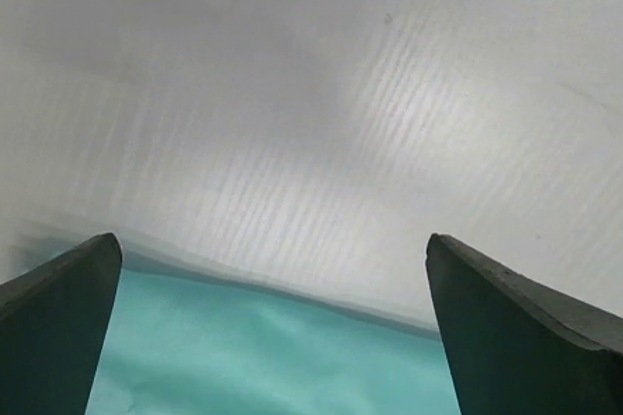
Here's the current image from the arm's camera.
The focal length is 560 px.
fingertips to the teal cloth seen at (240, 397) under 20 centimetres? Yes
